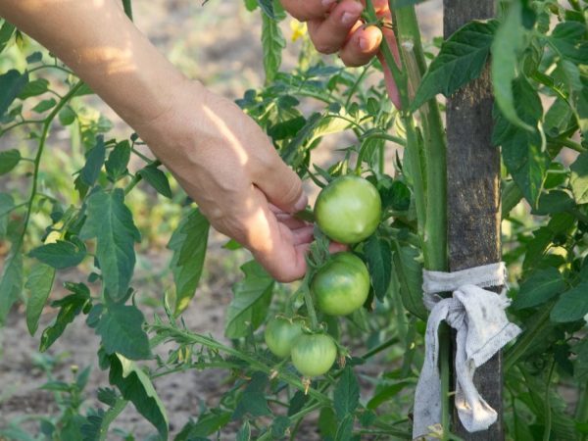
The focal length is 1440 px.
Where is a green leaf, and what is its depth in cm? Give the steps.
Pixel: (523, 143)
Edges: (517, 79), (531, 206)
Apparent size = √((531 − 517)² + (206 − 79)²) = 128 px
True size ≈ 10.3 cm
Depth = focal length × true size ÷ apparent size = 1440 × 10.3 ÷ 128 = 115.9 cm
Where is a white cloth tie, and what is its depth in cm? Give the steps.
Pixel: (469, 340)
Edges: (430, 438), (477, 268)
Apparent size = √((477 − 430)² + (438 − 268)²) = 176 px
True size ≈ 15.7 cm
Depth = focal length × true size ÷ apparent size = 1440 × 15.7 ÷ 176 = 128.5 cm
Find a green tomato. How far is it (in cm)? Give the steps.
Pixel: (348, 209)
Edges: (326, 234), (370, 183)
Apparent size = √((370 − 326)² + (234 − 183)²) = 67 px
True size ≈ 6.1 cm
Depth = focal length × true size ÷ apparent size = 1440 × 6.1 ÷ 67 = 131.1 cm
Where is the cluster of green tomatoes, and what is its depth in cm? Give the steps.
Pixel: (333, 276)
Edges: (300, 372), (363, 178)
Apparent size = √((363 − 300)² + (372 − 178)²) = 204 px
True size ≈ 18.4 cm
Depth = focal length × true size ÷ apparent size = 1440 × 18.4 ÷ 204 = 129.9 cm
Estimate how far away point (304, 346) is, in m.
1.272
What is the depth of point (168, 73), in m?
1.286
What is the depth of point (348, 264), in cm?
131.1
